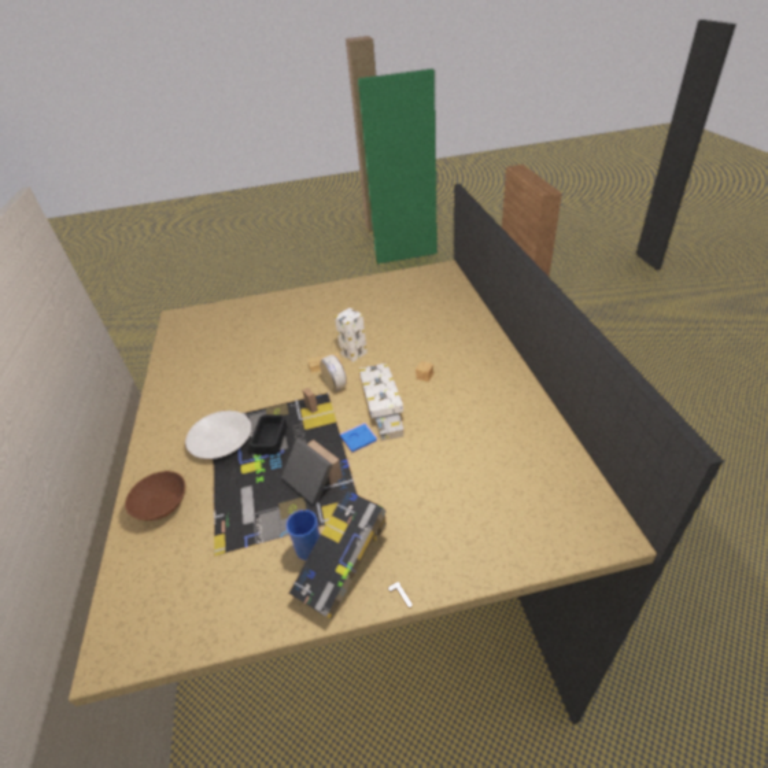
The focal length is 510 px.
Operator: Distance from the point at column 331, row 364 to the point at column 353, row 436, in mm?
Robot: 190 millimeters.
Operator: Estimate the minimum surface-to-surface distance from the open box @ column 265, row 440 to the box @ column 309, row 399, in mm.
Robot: 64 millimeters.
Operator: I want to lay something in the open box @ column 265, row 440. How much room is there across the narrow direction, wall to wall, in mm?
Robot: 50 millimeters.
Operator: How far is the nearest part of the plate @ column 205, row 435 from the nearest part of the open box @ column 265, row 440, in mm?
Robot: 12 millimeters.
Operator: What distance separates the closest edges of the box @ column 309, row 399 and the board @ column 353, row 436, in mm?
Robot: 107 millimeters.
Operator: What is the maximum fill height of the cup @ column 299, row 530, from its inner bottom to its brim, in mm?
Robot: 78 millimeters.
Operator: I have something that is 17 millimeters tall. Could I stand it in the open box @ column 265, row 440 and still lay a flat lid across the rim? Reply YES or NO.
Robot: YES.
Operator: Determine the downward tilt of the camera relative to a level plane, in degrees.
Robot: 41 degrees.
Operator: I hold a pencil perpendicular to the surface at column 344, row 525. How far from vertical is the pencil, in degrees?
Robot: 19 degrees.
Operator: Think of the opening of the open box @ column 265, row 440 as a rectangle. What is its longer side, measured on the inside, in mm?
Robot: 86 millimeters.
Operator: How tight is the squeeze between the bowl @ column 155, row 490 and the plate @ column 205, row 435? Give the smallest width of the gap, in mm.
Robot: 60 millimeters.
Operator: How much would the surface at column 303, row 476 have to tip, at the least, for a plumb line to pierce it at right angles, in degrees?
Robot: 51 degrees.
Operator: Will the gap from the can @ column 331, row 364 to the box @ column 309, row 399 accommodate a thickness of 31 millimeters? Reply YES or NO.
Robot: YES.
